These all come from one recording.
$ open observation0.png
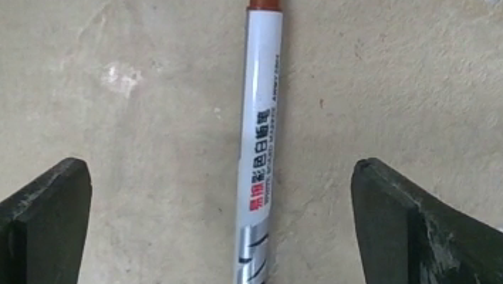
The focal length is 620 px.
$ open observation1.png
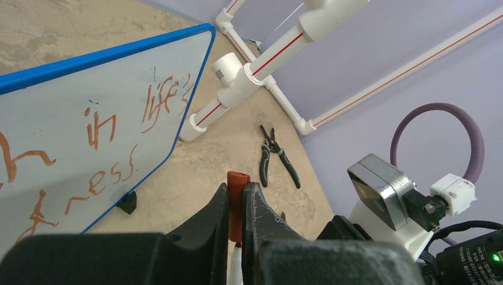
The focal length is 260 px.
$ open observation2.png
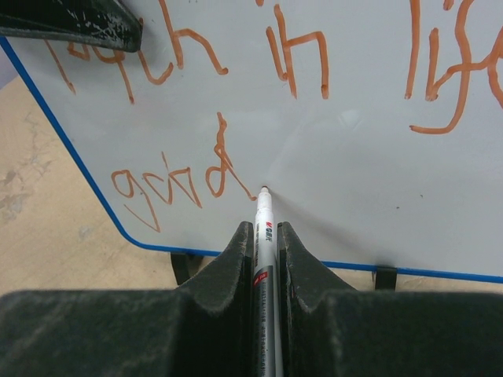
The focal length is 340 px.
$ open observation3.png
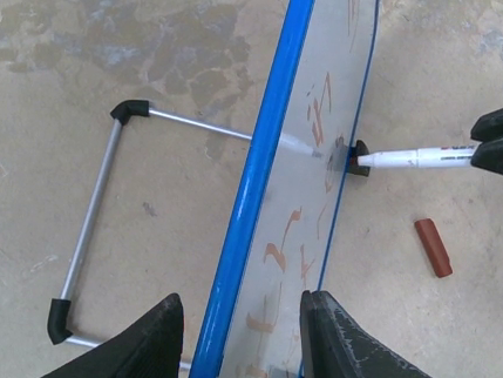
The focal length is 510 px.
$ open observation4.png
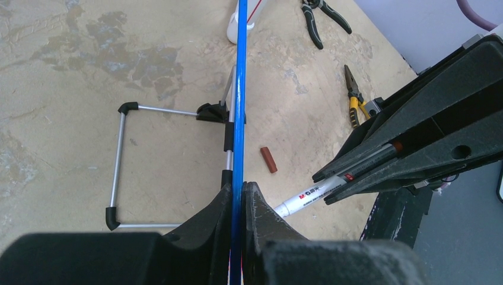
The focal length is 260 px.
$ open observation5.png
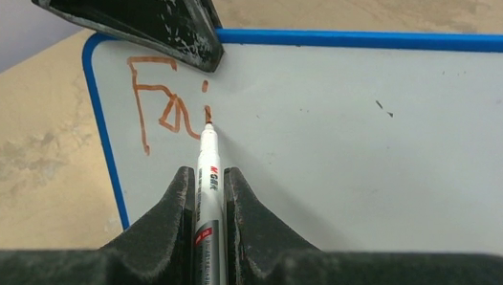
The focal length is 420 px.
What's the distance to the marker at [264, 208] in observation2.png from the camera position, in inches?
about 6.8in
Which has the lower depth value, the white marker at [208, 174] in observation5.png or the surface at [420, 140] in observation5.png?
the white marker at [208, 174] in observation5.png
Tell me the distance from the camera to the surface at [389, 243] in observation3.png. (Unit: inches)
about 13.4in
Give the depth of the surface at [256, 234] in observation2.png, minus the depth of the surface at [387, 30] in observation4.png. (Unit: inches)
-21.5in
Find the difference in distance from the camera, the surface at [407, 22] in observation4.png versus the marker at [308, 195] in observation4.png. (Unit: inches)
about 19.3in
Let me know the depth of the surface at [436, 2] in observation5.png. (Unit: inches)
about 21.1in
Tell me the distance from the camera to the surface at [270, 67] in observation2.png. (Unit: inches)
about 6.2in
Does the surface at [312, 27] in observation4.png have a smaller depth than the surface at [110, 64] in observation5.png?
no
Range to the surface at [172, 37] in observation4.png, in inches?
about 15.3in
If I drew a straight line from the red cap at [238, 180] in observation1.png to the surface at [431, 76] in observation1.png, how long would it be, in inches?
about 24.6in
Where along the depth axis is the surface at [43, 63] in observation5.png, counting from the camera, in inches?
about 22.1in
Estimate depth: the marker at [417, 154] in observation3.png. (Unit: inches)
about 9.2in
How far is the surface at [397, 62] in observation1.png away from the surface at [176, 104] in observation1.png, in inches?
about 22.4in
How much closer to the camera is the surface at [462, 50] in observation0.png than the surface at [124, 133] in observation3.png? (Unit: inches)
6.1in
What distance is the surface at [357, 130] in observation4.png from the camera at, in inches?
about 8.2in
